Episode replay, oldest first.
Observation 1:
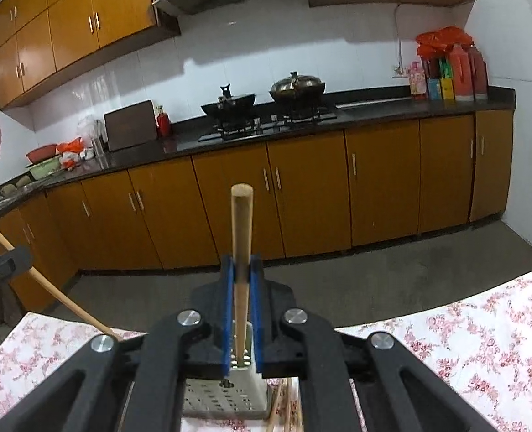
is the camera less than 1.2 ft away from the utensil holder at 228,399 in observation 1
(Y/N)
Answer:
Y
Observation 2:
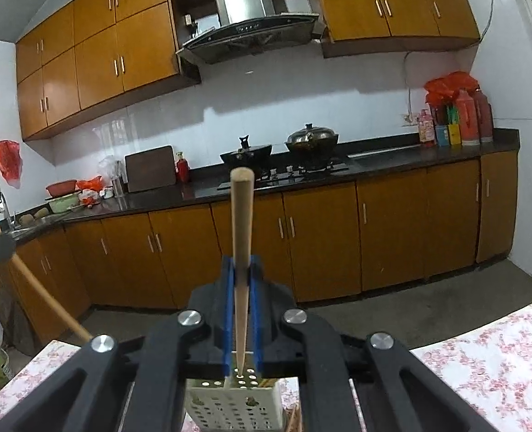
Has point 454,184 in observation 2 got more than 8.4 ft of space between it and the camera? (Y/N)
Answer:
N
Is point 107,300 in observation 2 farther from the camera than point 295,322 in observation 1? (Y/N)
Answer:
Y
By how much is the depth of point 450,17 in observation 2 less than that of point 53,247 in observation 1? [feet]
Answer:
1.1
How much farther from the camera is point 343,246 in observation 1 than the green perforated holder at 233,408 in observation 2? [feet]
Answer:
4.0
